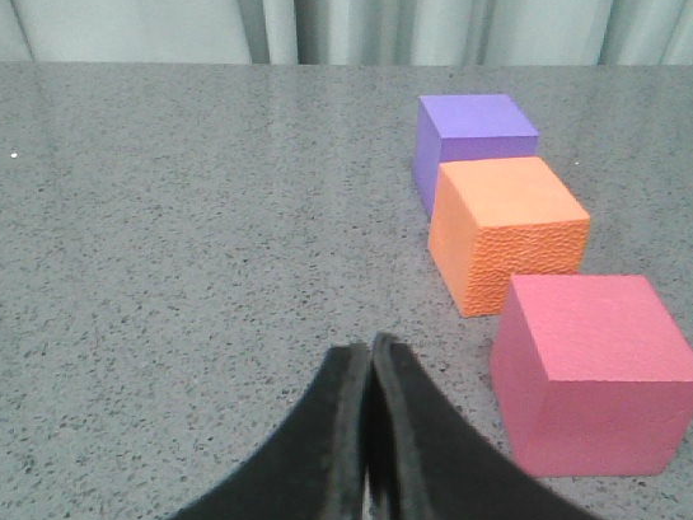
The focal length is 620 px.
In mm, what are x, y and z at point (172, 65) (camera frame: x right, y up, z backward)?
(-163, 182, -587)

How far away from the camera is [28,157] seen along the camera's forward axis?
0.446 metres

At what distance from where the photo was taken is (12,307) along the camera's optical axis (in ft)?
1.072

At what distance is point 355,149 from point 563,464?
11.27 inches

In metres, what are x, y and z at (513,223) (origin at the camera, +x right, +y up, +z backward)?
(0.079, 0.018, -0.293)

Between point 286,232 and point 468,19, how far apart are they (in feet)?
1.164

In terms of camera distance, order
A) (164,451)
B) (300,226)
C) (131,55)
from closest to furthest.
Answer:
(164,451)
(300,226)
(131,55)

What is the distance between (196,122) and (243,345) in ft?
0.819

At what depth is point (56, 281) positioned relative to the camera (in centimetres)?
34.3

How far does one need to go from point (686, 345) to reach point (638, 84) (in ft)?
1.414

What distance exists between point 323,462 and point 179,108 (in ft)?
1.581

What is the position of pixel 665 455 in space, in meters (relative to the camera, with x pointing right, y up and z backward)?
(0.127, -0.078, -0.248)

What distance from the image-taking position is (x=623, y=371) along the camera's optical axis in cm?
22.3

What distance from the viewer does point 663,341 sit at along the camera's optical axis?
9.26 inches

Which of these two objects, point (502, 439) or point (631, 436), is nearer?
point (631, 436)

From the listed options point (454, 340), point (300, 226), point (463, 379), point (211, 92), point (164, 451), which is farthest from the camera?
point (211, 92)

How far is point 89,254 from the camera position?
1.187 ft

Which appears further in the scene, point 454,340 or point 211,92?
point 211,92

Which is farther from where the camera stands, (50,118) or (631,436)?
(50,118)

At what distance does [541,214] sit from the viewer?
0.299 meters

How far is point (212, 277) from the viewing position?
1.142 ft

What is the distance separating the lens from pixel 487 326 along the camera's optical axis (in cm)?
32.4

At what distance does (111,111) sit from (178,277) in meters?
0.227
